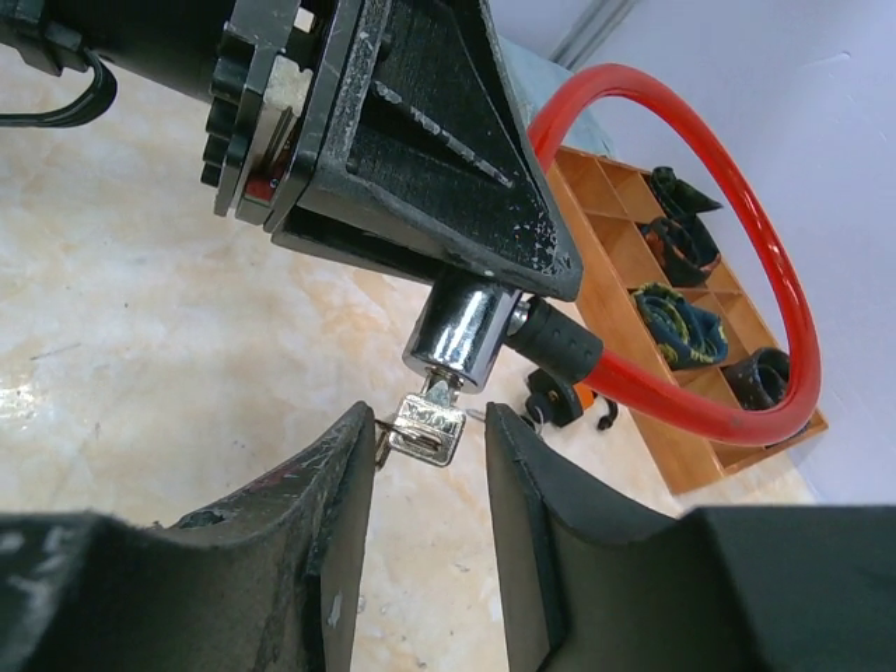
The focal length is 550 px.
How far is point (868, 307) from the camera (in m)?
0.542
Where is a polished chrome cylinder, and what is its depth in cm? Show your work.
Position in the image: (458, 335)
Edges: (423, 313), (501, 345)
Apparent span = sqrt((501 - 423)^2 + (345 - 313)^2) = 84 px
Real span ≈ 2.3 cm
Distance from the camera = focal length * real span / apparent span = 550 * 2.3 / 84 = 15.1 cm
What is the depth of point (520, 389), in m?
0.405
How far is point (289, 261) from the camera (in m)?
0.344
